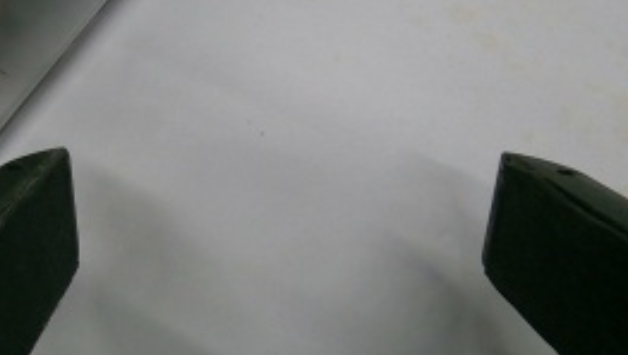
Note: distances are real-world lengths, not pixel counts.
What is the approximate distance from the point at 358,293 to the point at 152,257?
44mm

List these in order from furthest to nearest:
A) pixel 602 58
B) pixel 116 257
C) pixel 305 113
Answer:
pixel 602 58 > pixel 305 113 > pixel 116 257

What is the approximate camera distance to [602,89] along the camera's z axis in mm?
146

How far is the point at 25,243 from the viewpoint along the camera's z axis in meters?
0.070

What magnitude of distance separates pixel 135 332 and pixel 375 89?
0.269 feet

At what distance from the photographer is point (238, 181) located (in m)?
0.120

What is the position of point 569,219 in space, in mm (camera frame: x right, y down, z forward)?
(36, 6, 81)

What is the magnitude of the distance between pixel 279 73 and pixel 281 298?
58mm

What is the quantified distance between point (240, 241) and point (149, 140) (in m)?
0.033

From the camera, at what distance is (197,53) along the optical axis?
0.134 metres

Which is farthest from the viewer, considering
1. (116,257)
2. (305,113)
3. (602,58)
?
(602,58)

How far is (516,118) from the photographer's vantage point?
138 mm

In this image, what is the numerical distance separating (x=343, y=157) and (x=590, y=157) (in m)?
0.060

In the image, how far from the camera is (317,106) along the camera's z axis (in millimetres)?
132

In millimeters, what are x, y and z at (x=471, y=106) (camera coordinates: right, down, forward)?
(39, -18, 138)

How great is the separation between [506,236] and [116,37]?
0.105 metres

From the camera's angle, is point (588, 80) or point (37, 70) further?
point (588, 80)

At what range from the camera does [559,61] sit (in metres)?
0.149

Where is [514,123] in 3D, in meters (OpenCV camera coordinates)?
(0.049, -0.014, 0.138)

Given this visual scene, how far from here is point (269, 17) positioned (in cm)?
14.3

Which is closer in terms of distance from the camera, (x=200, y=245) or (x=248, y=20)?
(x=200, y=245)

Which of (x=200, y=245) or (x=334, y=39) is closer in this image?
(x=200, y=245)

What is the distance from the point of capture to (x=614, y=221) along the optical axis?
0.076m
